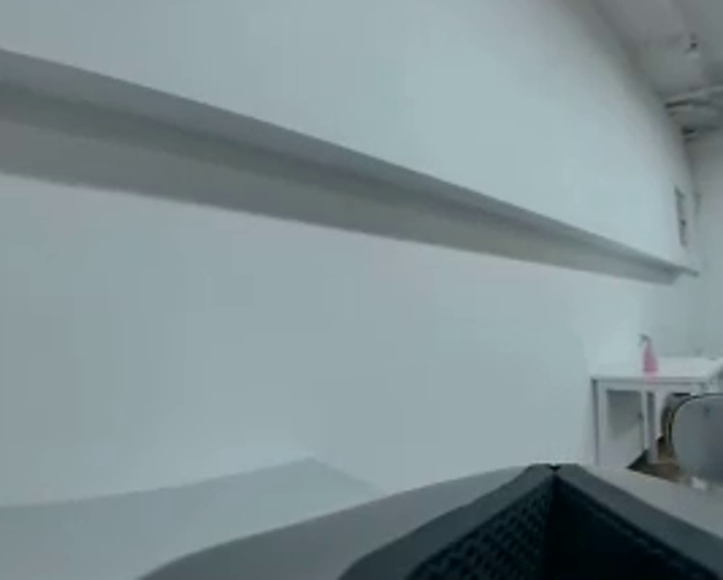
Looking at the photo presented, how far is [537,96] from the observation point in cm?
152.7

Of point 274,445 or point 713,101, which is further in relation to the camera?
point 713,101

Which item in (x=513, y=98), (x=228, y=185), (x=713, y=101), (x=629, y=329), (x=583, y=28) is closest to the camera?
(x=228, y=185)

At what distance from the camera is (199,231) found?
39.21 inches

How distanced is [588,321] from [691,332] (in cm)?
226.6

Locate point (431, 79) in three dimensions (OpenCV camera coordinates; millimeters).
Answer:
(178, -651, 1194)

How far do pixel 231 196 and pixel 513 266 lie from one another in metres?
1.092

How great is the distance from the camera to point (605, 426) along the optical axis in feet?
6.129

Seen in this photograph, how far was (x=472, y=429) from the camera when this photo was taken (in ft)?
4.590

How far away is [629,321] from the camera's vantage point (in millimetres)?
2216

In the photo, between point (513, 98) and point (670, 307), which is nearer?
point (513, 98)

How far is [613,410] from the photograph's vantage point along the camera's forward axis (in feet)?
6.404

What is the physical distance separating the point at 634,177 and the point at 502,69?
1.399 metres

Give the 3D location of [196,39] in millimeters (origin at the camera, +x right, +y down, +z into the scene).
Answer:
(-377, -494, 822)

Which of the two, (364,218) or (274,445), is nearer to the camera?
(274,445)

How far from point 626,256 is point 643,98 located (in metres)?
1.413

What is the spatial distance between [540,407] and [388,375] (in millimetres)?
815

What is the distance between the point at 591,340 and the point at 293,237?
1.638 meters

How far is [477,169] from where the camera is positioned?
1.284 m

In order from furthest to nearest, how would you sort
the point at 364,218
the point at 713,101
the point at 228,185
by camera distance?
the point at 713,101
the point at 364,218
the point at 228,185

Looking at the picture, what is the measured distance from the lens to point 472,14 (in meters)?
1.323

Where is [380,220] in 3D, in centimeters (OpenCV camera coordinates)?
(5.2, -20.7, 126.6)

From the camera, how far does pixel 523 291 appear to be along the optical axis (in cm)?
163.1
